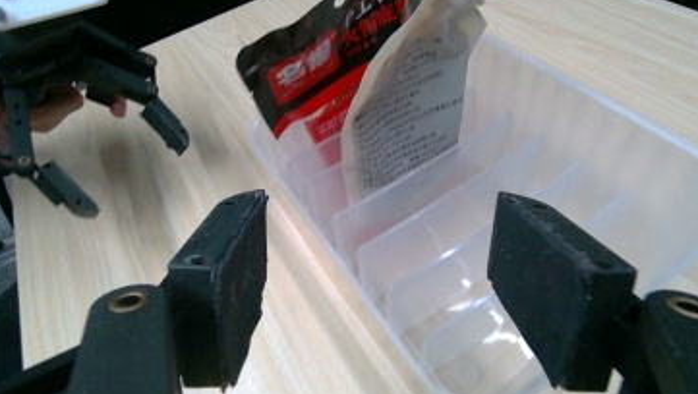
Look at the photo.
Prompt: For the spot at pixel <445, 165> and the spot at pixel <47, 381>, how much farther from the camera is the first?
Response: around 18.3 cm

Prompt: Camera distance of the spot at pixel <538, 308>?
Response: around 8.3 cm

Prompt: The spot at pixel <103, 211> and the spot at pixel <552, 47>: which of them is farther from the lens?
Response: the spot at pixel <552, 47>

